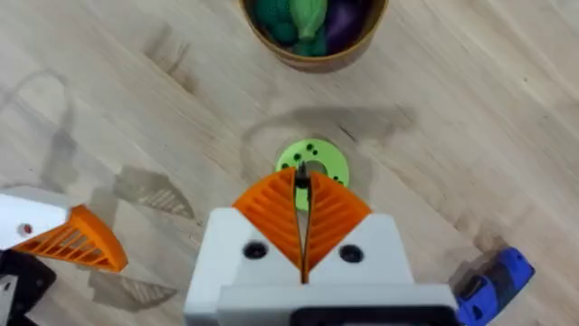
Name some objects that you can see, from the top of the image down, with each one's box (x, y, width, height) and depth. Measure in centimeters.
1. wooden bowl: [240, 0, 148, 72], 40.7 cm
2. purple toy eggplant: [325, 0, 45, 54], 35.5 cm
3. green toy vegetable: [292, 27, 35, 30], 36.1 cm
4. green disc with holes: [276, 139, 73, 72], 40.0 cm
5. blue toy car: [457, 247, 78, 79], 41.2 cm

